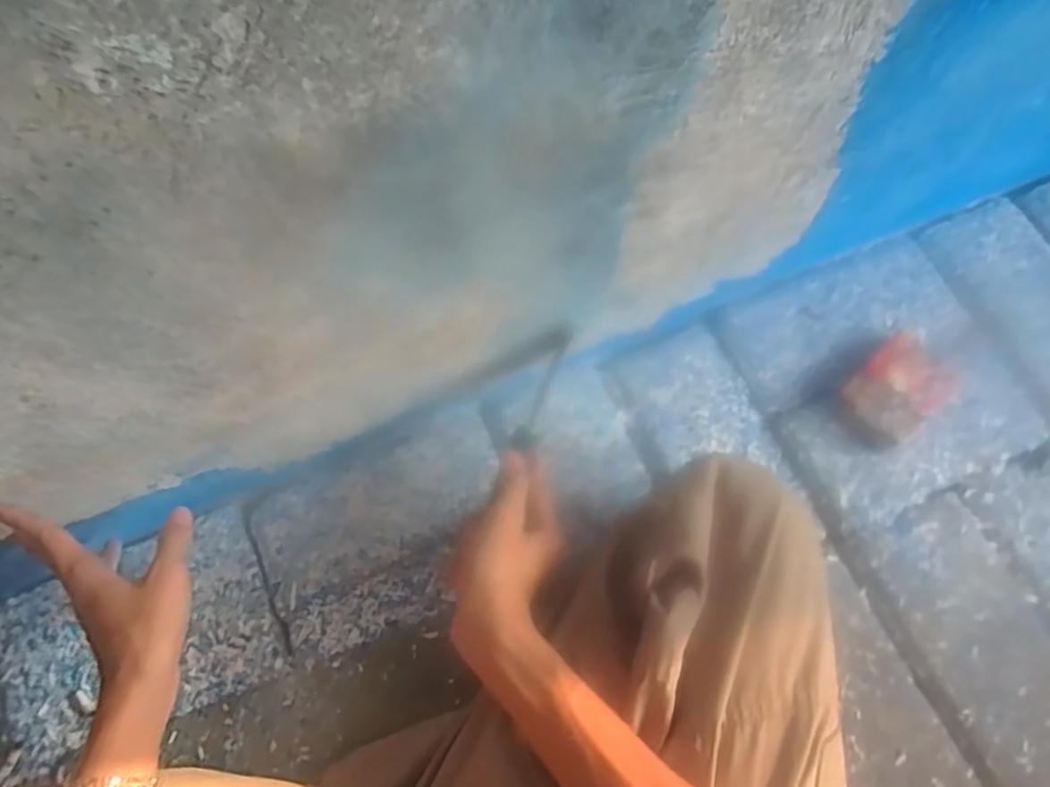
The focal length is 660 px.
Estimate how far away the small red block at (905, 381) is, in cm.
54.5
